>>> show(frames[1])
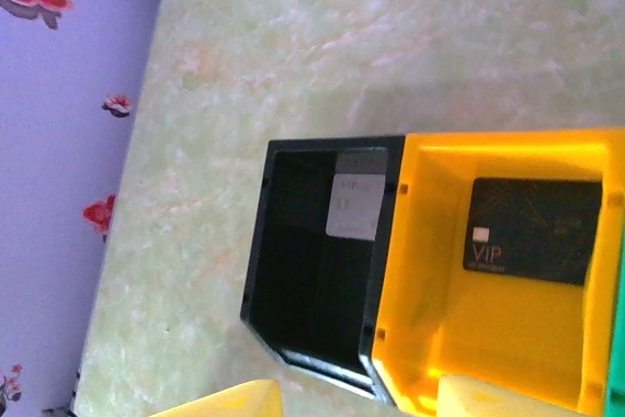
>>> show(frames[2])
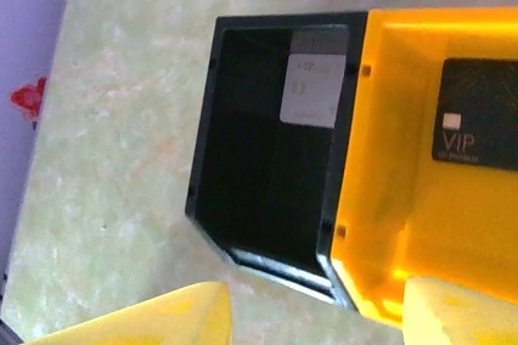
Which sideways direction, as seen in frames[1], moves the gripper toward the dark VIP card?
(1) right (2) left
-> 1
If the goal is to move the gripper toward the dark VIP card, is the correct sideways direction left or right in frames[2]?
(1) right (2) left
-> 1
